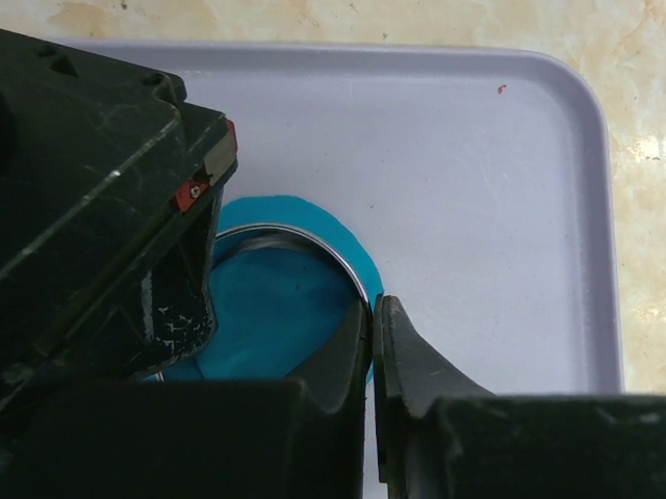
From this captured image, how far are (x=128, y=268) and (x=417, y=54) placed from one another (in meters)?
0.155

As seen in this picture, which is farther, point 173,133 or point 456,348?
point 456,348

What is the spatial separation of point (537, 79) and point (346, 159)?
0.091m

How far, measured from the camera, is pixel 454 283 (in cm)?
18.1

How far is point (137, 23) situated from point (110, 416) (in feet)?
0.640

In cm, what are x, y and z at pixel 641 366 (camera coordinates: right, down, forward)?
(13.5, 5.1, 18.3)

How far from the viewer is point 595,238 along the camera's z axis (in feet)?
0.599

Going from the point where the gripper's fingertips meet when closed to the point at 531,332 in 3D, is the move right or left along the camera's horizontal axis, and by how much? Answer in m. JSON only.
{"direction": "right", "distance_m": 0.067}

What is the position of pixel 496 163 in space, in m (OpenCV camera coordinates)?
(0.070, -0.036, 0.185)

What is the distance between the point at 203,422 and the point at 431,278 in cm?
15.6

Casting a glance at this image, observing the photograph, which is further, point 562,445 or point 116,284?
point 116,284

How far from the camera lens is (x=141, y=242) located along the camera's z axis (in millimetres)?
75

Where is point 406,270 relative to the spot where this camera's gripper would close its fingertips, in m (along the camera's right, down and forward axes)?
(0.015, -0.011, 0.032)

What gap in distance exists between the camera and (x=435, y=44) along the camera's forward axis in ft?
0.623

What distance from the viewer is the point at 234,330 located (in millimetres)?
168

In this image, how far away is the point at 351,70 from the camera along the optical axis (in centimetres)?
18.6

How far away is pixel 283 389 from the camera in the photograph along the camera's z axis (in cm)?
3.4

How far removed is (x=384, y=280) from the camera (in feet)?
0.591

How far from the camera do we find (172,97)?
8.1 centimetres

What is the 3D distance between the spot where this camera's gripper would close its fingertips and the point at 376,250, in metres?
0.038

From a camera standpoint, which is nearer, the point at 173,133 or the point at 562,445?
the point at 562,445

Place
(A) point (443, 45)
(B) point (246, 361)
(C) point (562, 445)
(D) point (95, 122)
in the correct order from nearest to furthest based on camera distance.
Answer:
(C) point (562, 445), (D) point (95, 122), (B) point (246, 361), (A) point (443, 45)

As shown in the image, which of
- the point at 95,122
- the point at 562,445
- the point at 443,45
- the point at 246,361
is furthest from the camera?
the point at 443,45

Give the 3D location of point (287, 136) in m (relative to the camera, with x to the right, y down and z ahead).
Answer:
(-0.018, -0.045, 0.183)

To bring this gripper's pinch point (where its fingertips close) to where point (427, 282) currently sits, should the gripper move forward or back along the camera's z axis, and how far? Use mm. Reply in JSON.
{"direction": "forward", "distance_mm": 32}

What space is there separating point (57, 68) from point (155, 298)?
66 millimetres
